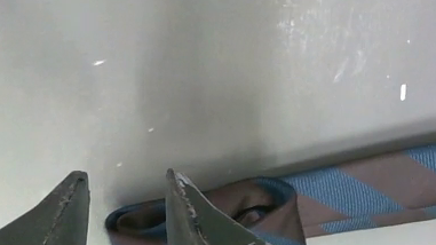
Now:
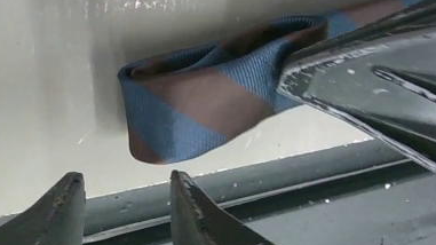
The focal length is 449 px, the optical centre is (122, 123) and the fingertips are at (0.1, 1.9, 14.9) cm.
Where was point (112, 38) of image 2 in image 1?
[106, 188]
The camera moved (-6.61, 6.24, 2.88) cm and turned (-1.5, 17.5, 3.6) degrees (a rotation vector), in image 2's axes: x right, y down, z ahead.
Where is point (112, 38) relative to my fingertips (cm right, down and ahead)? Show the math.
Same point in image 1: (106, 188)
Lens distortion: small
With the camera's turn undone = (106, 188) rotated by (1.5, -17.5, -3.6) degrees = (-33, 185)
Parallax in y = 185 - 38 = 147 px
Pixels from centre = 185 - 123 = 62 px
Depth = (focal length × move down - pixels from centre × move ahead) / parallax = (449 × 6.24 - 62 × 2.88) / 147 = (2801.76 - 178.56) / 147 = 2623.2 / 147 = 17.8 cm
Right of the camera = (x - centre x) × depth / focal length = (112 - 122) × 17.8 / 449 = -0.4 cm
Down from the camera = (y - centre y) × depth / focal length = (38 - 123) × 17.8 / 449 = -3.4 cm
From the fingertips = (right, down, depth) - fingertips = (-0.4, -3.4, 17.8) - (0.1, 1.9, 14.9) = (-0.5, -5.3, 2.9) cm
Between the fingers? no
